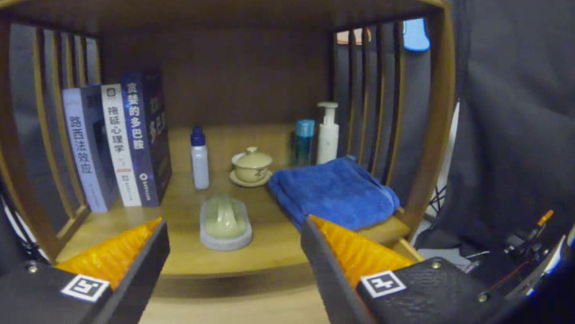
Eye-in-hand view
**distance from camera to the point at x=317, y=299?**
379 mm

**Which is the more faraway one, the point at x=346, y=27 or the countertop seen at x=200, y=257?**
The point at x=346, y=27

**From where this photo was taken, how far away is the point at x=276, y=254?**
339 mm

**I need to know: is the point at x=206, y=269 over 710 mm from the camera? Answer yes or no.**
No

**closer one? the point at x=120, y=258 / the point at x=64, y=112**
The point at x=120, y=258

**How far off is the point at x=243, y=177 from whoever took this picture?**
507 mm

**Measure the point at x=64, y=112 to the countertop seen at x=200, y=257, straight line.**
318 mm

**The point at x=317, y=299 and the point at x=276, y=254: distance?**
146 mm

